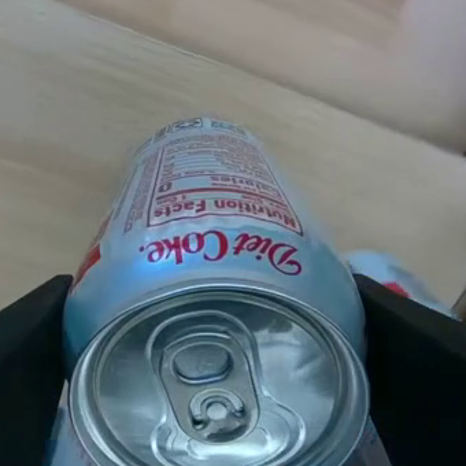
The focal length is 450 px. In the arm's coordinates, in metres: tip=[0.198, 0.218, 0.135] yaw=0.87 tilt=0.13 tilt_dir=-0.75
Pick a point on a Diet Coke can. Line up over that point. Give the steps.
Diet Coke can: at (210, 328)
Spot straight below the gripper: (215, 302)
Error right in the image ≈ -0.003 m
Error up in the image ≈ 0.012 m, after correcting for the viewing angle (in raw pixels, the point is below the landing spot)
Image right, in the arm's axes = (cos(yaw), sin(yaw)) = (cos(0.87), sin(0.87)) = (0.645, 0.764)
Image up, in the arm's axes = (-sin(yaw), cos(yaw)) = (-0.764, 0.645)
Move = error right × image right + error up × image up = -0.003 × (0.645, 0.764) + 0.012 × (-0.764, 0.645) = (-0.011, 0.005) m
New position = tip + move = (0.198, 0.218) + (-0.011, 0.005) = (0.187, 0.223) m
Length of the move = √((-0.011)² + 0.005²) = 0.012 m
Already lined up (within 0.02 m)? 0.012 < 0.02, so yes
